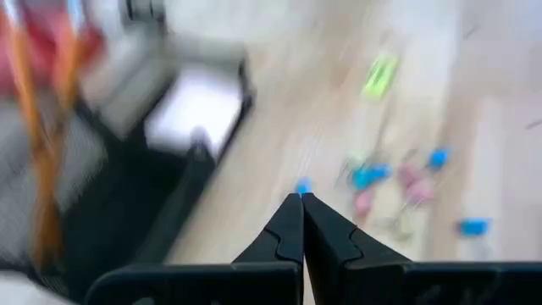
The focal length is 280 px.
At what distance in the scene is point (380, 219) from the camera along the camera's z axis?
0.205 m

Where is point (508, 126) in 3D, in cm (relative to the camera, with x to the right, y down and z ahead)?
(20.7, -2.5, 23.8)

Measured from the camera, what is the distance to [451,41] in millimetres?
303

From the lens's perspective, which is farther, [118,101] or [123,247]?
[118,101]

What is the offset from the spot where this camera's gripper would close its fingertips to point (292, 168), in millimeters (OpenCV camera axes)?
(7, -8, 126)

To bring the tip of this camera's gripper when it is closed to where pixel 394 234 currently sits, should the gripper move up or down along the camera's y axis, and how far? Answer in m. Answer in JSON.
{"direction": "down", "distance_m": 0.038}

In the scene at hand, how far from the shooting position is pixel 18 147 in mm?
273

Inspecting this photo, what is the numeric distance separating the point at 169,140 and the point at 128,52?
6.69 inches

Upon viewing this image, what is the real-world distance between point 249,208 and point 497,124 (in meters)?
0.230

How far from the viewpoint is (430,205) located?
20.7 cm

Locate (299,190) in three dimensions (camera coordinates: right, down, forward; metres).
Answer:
(0.021, 0.028, 0.223)

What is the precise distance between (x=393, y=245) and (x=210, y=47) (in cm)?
29.0

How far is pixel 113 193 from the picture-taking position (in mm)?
230

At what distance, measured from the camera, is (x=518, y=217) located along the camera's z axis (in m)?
0.197

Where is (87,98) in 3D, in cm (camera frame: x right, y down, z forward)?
(-20.8, -6.4, 30.5)

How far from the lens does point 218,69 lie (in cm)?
31.2

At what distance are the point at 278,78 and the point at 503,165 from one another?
8.52 inches

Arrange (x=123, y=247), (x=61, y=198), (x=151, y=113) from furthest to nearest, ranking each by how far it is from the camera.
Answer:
(x=151, y=113) > (x=61, y=198) > (x=123, y=247)

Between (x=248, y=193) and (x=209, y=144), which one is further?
(x=209, y=144)

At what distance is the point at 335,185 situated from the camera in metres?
0.223

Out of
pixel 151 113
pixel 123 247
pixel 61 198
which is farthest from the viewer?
pixel 151 113

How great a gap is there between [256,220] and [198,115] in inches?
4.80

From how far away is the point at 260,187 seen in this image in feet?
0.748

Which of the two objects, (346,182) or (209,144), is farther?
(209,144)

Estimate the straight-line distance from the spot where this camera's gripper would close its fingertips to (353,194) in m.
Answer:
0.121

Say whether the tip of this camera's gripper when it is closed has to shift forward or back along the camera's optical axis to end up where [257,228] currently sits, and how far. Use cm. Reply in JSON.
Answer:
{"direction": "forward", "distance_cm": 10.0}

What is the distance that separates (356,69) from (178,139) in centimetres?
19.7
